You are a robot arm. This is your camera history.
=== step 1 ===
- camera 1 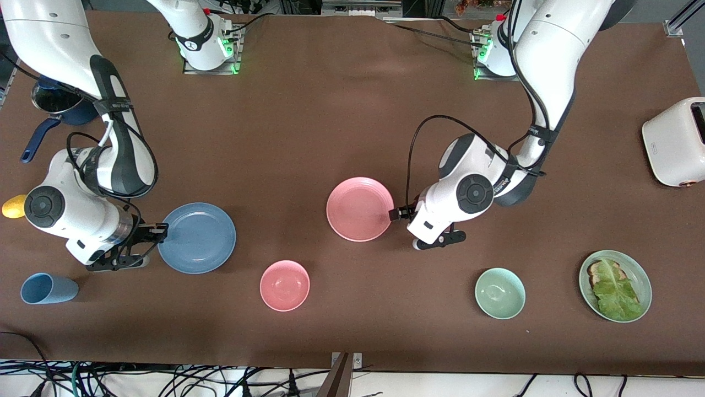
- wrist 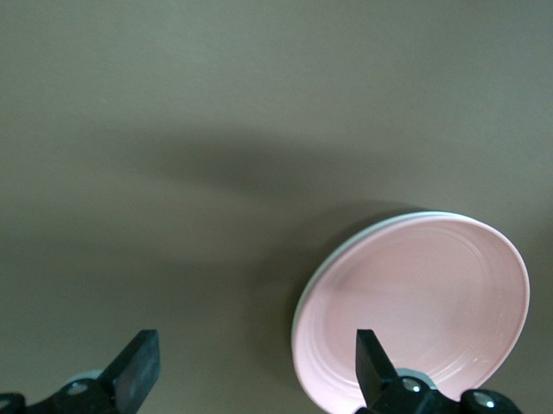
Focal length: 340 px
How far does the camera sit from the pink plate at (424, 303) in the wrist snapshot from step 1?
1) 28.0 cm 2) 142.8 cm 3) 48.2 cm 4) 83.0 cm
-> 1) 28.0 cm
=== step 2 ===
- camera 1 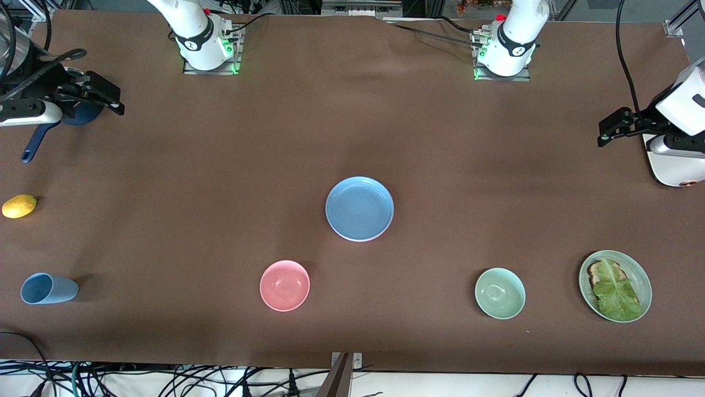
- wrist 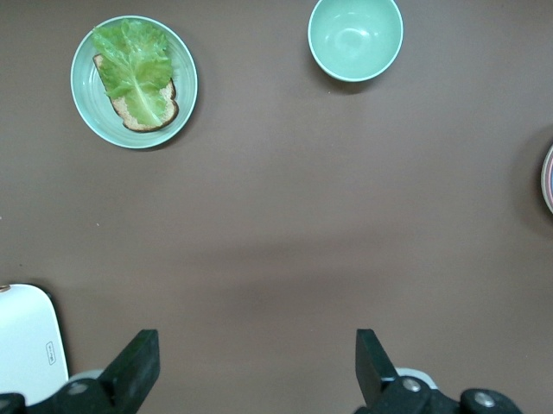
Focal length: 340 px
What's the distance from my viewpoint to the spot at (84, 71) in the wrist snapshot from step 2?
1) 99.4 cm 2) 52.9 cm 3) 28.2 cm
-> 2) 52.9 cm
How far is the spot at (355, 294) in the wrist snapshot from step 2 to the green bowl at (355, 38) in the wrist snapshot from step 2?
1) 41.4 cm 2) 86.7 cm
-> 1) 41.4 cm
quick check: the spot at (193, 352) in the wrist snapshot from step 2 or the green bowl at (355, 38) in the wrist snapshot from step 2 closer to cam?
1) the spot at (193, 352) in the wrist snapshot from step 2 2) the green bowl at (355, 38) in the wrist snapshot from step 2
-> 2) the green bowl at (355, 38) in the wrist snapshot from step 2
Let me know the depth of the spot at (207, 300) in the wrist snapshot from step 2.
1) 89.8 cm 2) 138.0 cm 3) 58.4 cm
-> 3) 58.4 cm
